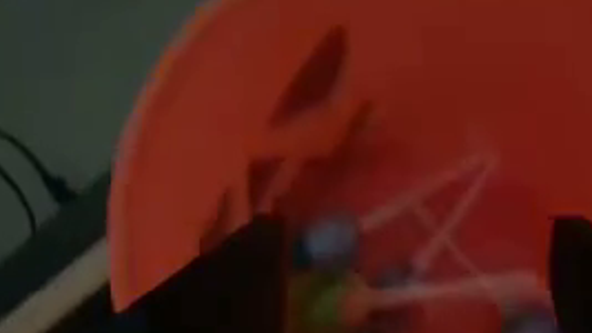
Point to the small orange bucket.
(471, 145)

